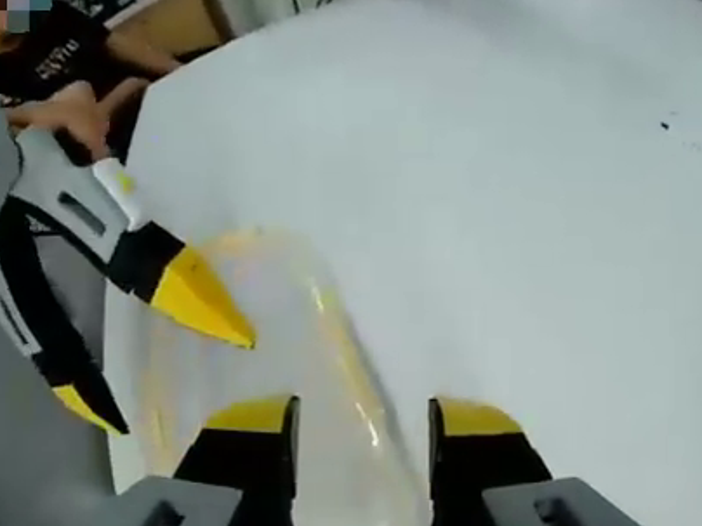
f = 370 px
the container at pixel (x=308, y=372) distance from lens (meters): 0.23
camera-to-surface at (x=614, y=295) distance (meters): 0.20
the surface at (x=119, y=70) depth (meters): 0.67
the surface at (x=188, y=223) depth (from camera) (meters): 0.32
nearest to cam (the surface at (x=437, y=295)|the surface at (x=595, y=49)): surface at (x=437, y=295)
